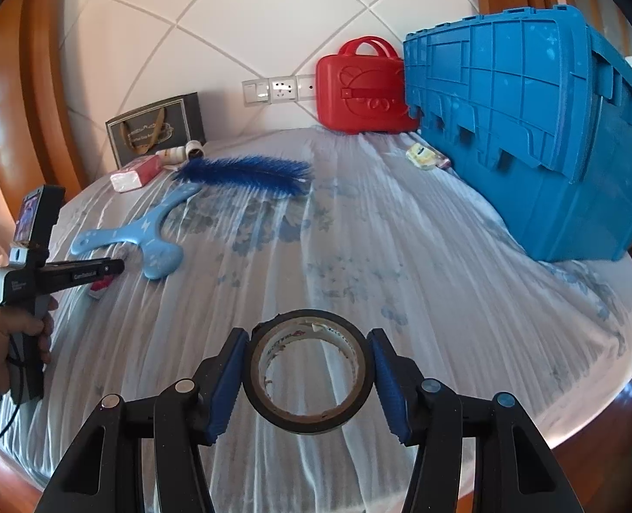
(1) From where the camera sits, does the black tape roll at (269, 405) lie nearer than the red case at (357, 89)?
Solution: yes
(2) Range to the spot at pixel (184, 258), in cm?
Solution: 29 cm
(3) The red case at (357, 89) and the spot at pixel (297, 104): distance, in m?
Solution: 0.22 m
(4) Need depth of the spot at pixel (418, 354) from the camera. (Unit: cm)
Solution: 19 cm
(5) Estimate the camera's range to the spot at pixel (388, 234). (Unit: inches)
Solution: 12 in
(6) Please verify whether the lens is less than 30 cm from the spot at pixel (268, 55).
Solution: no
